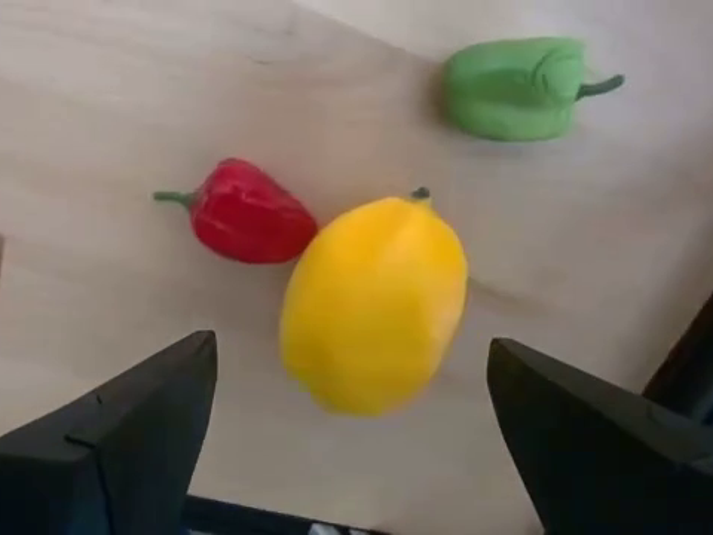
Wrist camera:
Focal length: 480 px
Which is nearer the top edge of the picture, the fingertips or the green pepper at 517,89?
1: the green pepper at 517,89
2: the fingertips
1
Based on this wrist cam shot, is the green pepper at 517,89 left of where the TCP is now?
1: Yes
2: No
2
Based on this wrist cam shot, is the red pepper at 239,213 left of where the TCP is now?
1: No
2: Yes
2
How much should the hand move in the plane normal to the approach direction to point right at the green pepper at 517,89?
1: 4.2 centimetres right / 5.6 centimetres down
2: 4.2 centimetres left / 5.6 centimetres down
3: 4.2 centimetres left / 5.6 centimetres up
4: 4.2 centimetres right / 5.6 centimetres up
4
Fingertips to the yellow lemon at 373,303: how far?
1.5 centimetres
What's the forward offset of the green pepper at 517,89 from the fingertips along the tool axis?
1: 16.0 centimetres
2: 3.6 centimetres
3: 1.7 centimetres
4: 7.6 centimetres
2
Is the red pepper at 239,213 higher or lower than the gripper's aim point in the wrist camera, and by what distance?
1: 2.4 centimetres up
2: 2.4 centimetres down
1
